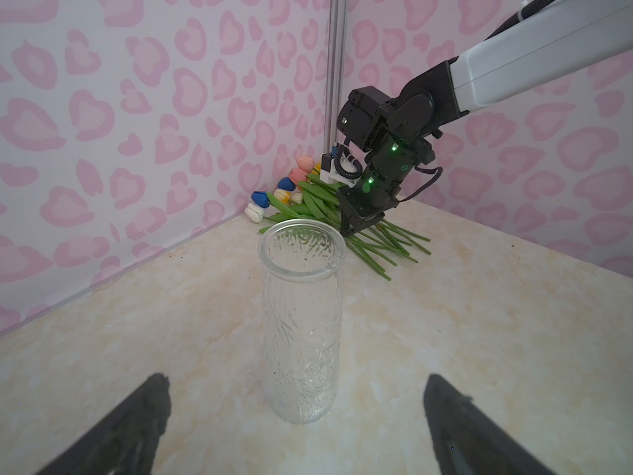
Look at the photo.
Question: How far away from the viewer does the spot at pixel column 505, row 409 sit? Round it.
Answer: 31 cm

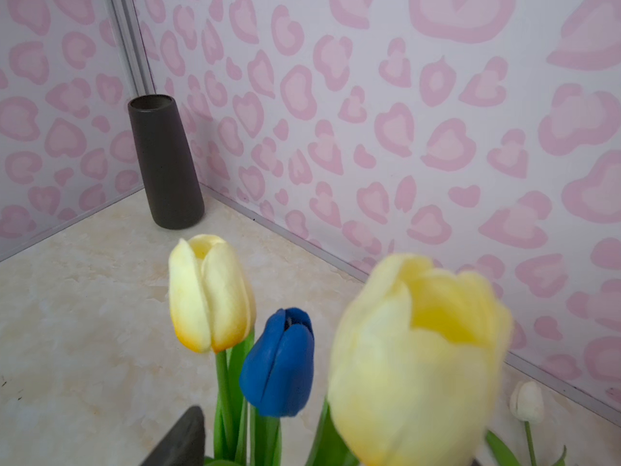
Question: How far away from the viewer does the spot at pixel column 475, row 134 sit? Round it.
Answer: 37 cm

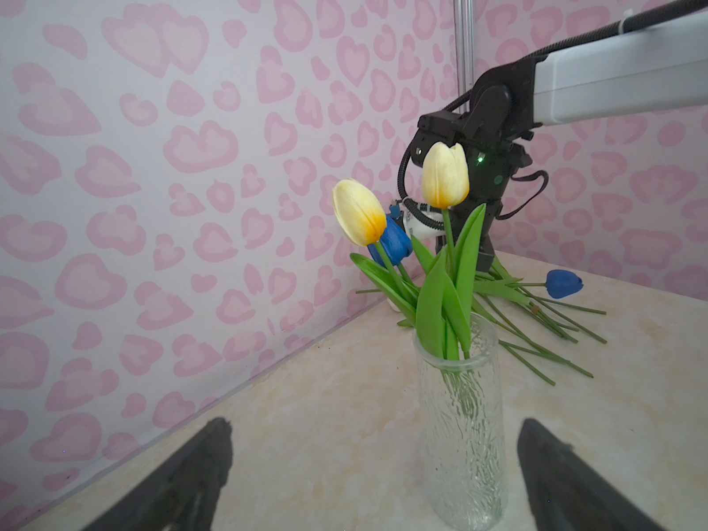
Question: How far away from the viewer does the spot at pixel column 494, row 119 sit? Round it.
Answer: 29 cm

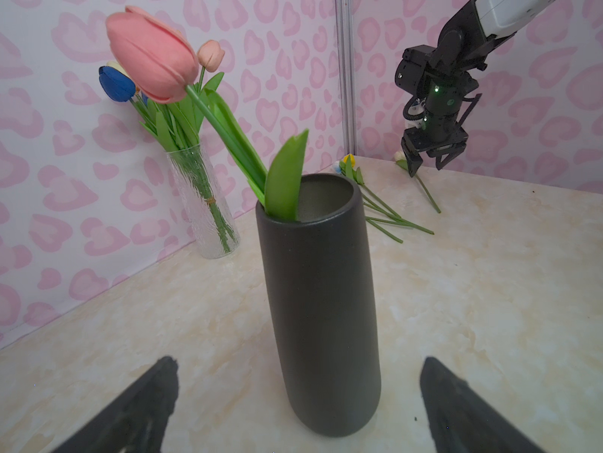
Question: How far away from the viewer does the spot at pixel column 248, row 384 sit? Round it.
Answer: 29 cm

